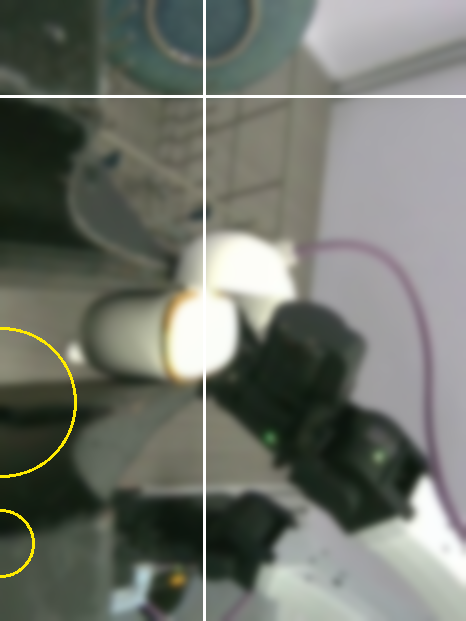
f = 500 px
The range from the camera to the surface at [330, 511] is 13.7 inches.
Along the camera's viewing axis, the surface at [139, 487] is 21.0 inches out.
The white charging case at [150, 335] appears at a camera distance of 4.4 inches.
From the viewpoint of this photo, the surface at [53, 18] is 1.3 inches away.
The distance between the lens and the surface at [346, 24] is 32.7 inches.
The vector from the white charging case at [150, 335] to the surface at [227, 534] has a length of 16.0 inches.
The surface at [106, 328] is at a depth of 4.6 inches.
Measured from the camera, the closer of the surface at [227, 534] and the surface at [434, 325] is the surface at [227, 534].
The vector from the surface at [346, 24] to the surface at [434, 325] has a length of 19.9 inches.
